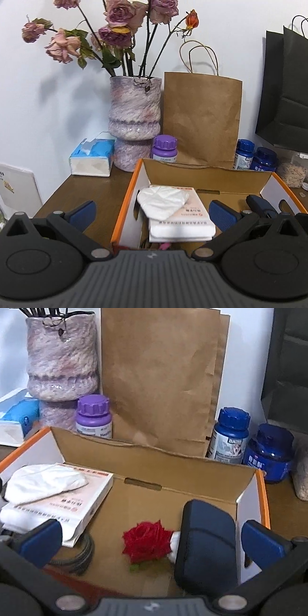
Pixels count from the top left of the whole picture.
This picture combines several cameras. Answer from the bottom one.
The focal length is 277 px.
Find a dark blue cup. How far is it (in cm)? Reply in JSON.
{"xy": [206, 547], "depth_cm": 27.5}
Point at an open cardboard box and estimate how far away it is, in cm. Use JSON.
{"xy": [152, 456], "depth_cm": 39.6}
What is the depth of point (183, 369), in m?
0.404
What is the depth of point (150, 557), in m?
0.291
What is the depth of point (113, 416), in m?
0.497
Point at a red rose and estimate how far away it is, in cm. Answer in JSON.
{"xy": [145, 539], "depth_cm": 29.0}
